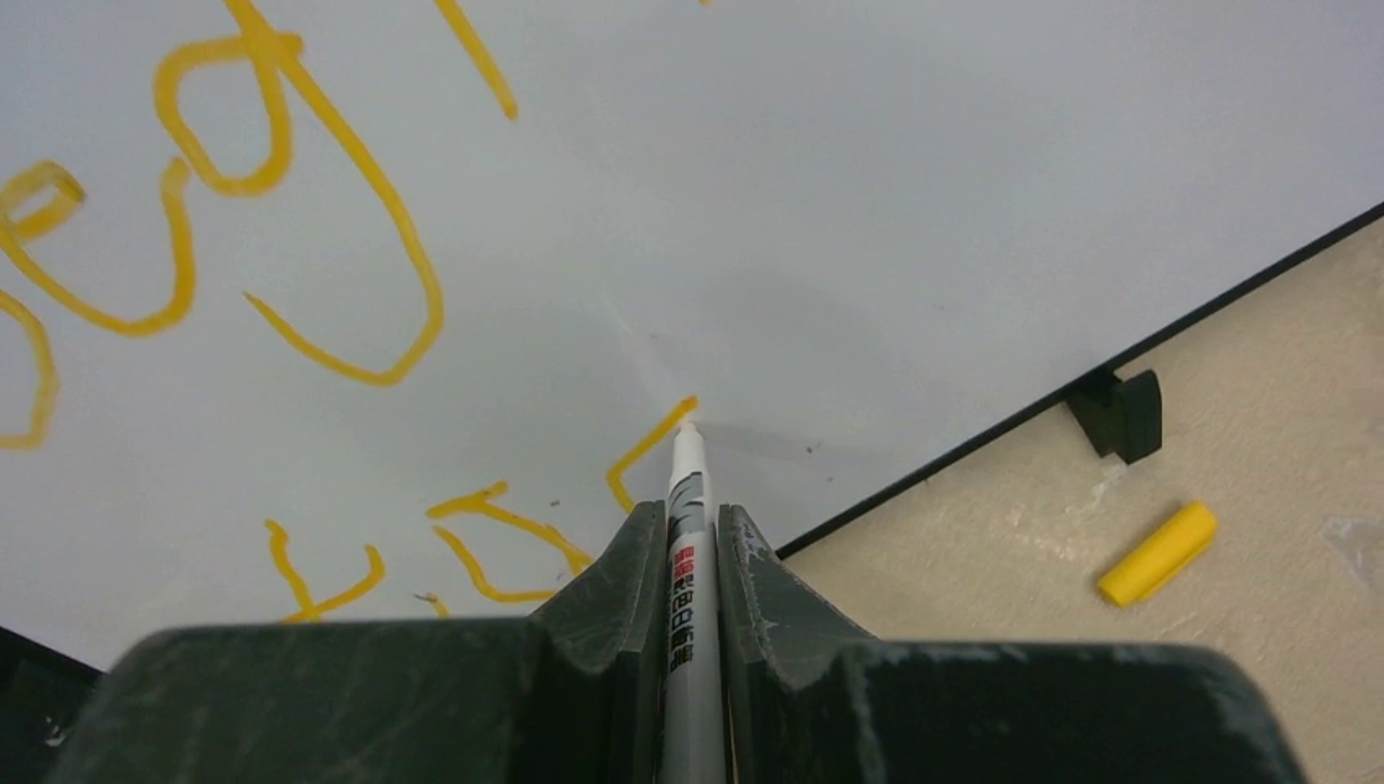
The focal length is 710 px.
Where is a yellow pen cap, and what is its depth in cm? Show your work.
Pixel: (1184, 534)
Opposite edges: (1110, 600), (1211, 513)
Span in pixels = √((1211 − 1110)² + (600 − 513)²) = 133 px
True span ≈ 4.2 cm
Depth = focal length × true span ÷ span in pixels = 710 × 4.2 ÷ 133 = 22.4 cm
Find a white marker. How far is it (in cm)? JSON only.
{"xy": [694, 538], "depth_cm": 11.5}
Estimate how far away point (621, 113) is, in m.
0.14
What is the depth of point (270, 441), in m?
0.17
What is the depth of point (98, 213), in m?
0.13
